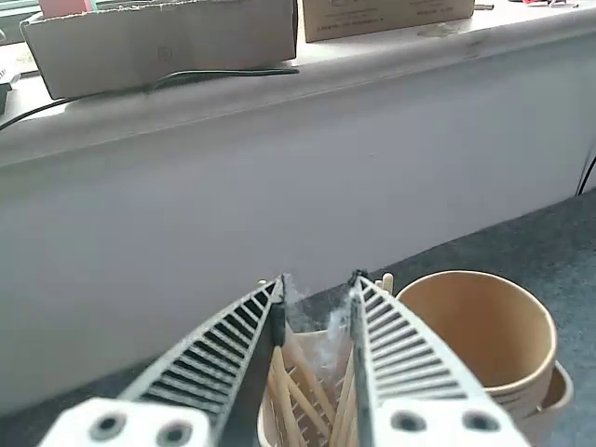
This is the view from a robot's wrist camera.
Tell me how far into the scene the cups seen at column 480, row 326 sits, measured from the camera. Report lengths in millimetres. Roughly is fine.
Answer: 240 millimeters.
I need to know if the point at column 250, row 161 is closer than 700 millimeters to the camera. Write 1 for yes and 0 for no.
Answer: 1
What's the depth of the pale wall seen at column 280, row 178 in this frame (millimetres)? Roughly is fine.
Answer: 416 millimeters.
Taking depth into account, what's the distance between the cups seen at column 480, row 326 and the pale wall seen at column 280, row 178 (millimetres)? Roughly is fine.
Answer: 237 millimeters.
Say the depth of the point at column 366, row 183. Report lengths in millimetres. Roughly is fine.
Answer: 461 millimeters.
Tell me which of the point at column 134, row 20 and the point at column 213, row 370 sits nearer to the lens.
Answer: The point at column 213, row 370.
